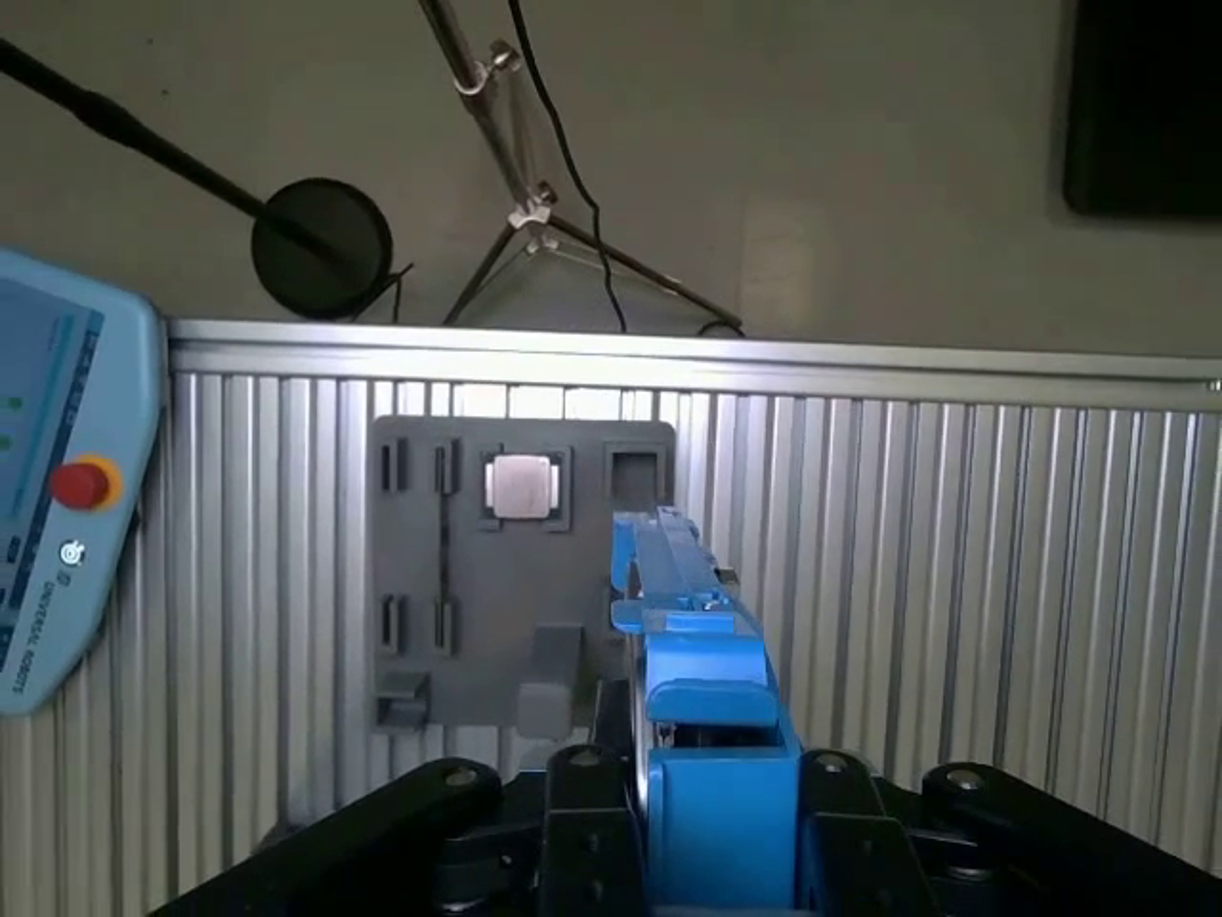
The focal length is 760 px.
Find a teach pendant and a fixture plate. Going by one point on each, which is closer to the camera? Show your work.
Teach pendant: pixel (58, 480), depth ~ 45.9 cm
Fixture plate: pixel (505, 589), depth ~ 51.6 cm
Depths: 45.9 < 51.6
Closer to the camera: teach pendant
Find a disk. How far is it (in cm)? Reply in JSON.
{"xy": [692, 633], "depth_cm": 12.3}
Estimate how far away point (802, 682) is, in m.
0.533
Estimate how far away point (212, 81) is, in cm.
126.1
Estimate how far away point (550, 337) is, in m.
0.515
